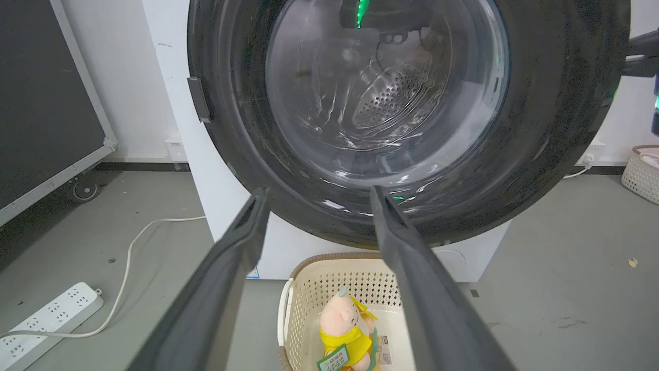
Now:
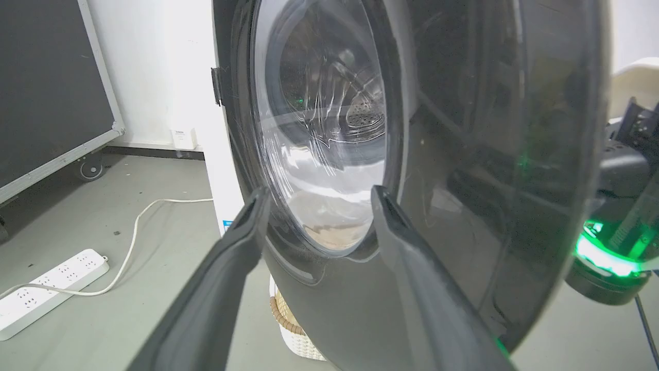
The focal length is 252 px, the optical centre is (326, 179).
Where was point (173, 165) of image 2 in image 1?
[171, 179]
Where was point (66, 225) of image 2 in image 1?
[58, 254]
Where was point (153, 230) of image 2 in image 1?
[150, 255]
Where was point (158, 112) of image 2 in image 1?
[151, 124]
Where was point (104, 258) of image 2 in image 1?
[97, 292]
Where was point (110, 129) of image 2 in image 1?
[101, 145]
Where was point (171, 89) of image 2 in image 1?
[162, 98]
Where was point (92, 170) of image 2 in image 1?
[86, 190]
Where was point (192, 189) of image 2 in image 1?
[191, 205]
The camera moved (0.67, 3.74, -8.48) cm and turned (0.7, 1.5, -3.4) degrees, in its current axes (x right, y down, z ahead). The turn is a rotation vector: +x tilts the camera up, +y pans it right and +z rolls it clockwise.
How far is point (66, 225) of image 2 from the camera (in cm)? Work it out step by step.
Match in image 1: (58, 254)
Lens distortion: too large to triangulate
Depth ≈ 78.9 cm
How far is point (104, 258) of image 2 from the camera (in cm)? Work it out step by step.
Match in image 1: (97, 292)
Lens distortion: too large to triangulate
Depth ≈ 65.3 cm
